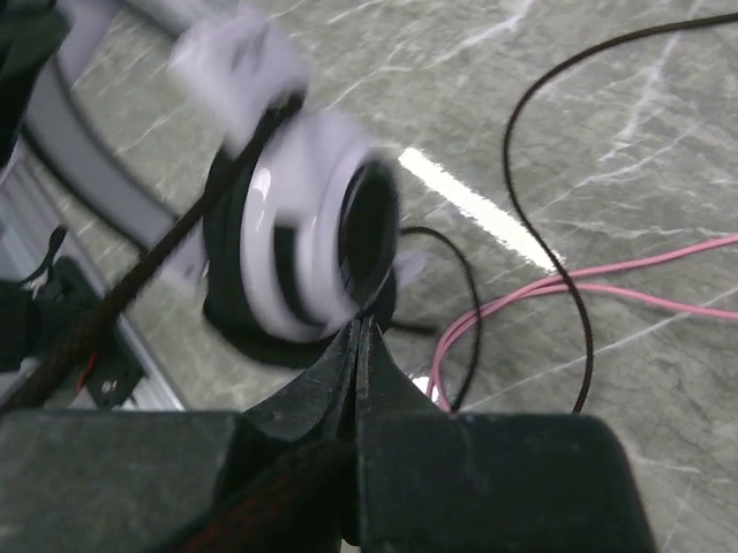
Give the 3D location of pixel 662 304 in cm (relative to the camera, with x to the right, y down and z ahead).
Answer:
(17.2, 1.9, 27.2)

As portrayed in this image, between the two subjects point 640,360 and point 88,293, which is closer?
point 640,360

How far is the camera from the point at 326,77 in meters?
0.423

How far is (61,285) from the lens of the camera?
521 mm

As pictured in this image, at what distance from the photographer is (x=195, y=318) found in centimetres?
44.9

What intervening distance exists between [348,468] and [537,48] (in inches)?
14.77

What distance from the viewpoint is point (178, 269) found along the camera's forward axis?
0.820ft

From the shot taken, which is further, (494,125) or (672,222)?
(494,125)

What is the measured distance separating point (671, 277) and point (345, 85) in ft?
1.003

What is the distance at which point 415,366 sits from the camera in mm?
349

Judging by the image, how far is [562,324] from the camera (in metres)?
0.310

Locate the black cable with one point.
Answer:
(565, 278)

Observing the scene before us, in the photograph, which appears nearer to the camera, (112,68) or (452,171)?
(452,171)

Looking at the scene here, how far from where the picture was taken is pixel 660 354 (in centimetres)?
28.4

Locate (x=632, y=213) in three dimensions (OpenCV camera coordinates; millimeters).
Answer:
(171, -41, 302)

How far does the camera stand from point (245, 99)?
15.1 centimetres

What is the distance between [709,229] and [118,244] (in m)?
0.556

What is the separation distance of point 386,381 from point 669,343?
265 mm

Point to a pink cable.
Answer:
[624, 288]
